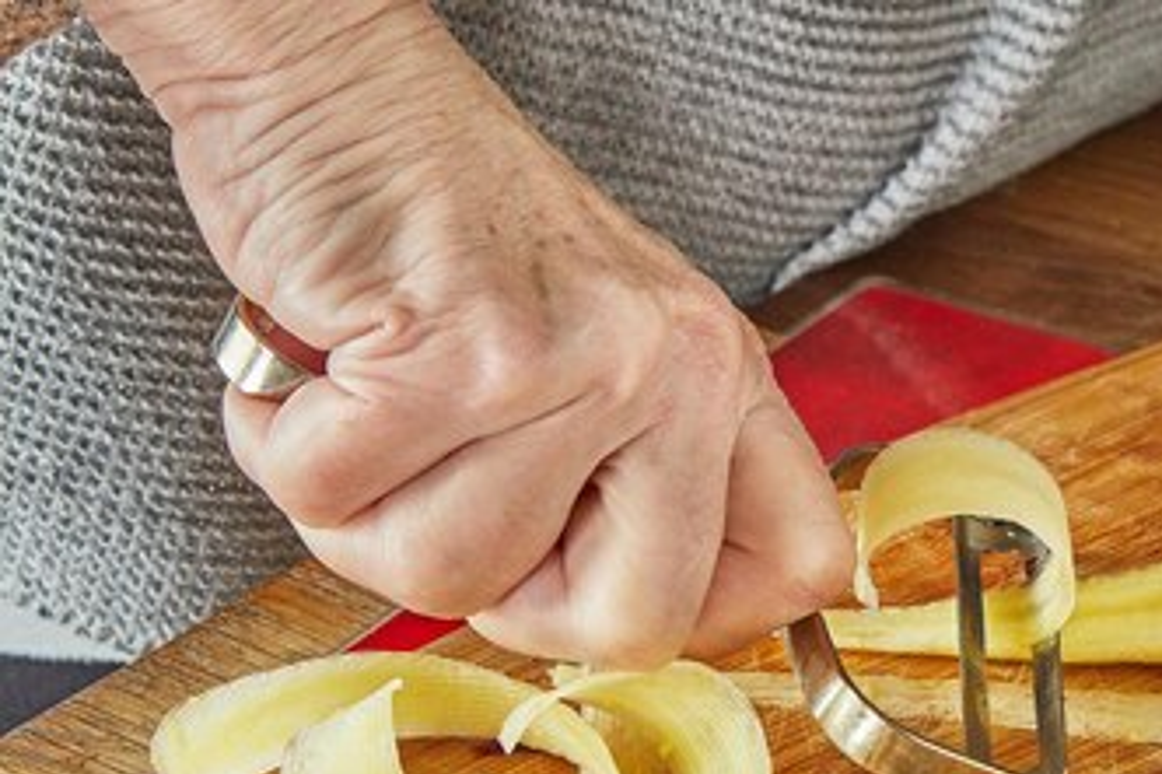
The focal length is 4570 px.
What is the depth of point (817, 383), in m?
0.795
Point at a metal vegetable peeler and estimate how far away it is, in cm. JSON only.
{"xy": [810, 639], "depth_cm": 67.6}
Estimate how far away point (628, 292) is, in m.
0.627
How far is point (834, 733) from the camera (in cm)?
67.6
